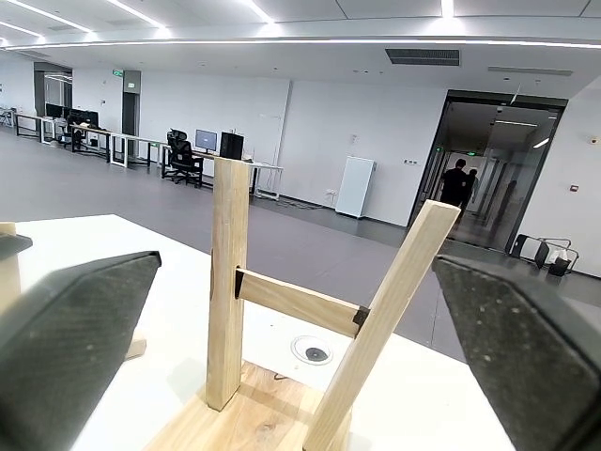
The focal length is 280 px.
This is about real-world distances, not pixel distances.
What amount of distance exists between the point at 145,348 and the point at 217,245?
182 millimetres

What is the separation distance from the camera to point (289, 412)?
0.833 feet

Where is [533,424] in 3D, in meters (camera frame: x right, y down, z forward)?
(0.046, 0.036, 0.055)

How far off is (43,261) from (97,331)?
554mm

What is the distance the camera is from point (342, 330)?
0.728 feet

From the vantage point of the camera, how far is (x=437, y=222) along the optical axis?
0.595 ft

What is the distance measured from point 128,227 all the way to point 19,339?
760 millimetres

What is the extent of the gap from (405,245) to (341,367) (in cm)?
10.7

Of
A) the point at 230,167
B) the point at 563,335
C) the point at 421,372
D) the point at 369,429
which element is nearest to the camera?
the point at 563,335

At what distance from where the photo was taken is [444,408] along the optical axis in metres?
0.32

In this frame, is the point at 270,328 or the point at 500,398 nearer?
the point at 500,398

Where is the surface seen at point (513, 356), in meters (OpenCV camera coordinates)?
(0.046, 0.024, 0.061)

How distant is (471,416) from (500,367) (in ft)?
1.11

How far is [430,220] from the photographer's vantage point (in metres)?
0.18

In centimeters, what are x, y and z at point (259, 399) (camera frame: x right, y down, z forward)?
(-3.6, 14.4, 26.0)

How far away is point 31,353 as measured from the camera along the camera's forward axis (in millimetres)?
49

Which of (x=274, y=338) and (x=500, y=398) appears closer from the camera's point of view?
(x=500, y=398)

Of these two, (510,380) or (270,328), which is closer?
(510,380)

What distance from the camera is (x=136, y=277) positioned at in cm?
8.1

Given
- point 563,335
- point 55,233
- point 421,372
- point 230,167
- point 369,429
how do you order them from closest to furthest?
point 563,335 → point 230,167 → point 369,429 → point 421,372 → point 55,233

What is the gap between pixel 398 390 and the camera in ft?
1.11

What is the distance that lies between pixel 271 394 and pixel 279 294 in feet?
0.35

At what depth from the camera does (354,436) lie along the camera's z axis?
269 millimetres
